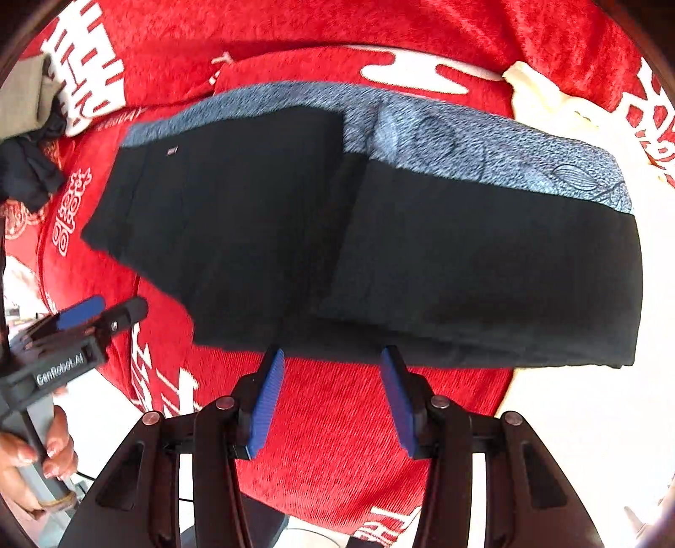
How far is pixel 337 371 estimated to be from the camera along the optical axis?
164mm

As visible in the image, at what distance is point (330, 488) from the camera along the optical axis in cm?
16.2

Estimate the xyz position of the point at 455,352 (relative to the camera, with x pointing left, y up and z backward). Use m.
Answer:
(-0.068, -0.036, -0.130)

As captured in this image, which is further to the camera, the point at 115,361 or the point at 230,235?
the point at 115,361

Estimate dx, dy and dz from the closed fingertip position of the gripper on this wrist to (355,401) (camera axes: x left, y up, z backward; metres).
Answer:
(-0.014, -0.038, -0.030)

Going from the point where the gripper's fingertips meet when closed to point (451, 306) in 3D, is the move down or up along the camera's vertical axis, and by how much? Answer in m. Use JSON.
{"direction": "up", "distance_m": 0.027}

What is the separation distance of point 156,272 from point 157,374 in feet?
0.348

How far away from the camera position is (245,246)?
0.563 feet

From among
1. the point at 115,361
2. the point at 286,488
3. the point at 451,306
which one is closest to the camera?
the point at 451,306

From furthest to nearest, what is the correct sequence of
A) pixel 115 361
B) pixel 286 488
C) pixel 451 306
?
pixel 115 361 > pixel 286 488 > pixel 451 306

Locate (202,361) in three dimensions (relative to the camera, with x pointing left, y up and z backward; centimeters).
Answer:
(10.8, -6.1, -19.2)

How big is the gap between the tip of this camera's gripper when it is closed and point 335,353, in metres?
0.020

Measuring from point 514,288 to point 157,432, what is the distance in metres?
0.172

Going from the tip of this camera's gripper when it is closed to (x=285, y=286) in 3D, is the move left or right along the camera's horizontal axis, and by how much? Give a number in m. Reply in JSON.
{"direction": "left", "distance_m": 0.030}

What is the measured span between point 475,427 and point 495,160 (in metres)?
0.147

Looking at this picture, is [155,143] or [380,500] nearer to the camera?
[380,500]

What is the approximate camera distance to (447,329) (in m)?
0.127

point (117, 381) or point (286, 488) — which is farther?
point (117, 381)

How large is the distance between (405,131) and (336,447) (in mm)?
215

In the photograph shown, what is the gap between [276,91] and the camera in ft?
0.552

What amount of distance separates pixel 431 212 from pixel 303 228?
77 mm

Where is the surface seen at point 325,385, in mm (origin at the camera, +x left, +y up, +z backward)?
(4, -65, -165)

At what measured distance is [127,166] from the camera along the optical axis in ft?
0.777

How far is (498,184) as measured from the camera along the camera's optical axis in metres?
0.125

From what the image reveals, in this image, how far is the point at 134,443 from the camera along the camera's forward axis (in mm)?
51

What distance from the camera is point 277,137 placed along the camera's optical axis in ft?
0.560

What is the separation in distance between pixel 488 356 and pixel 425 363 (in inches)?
1.48
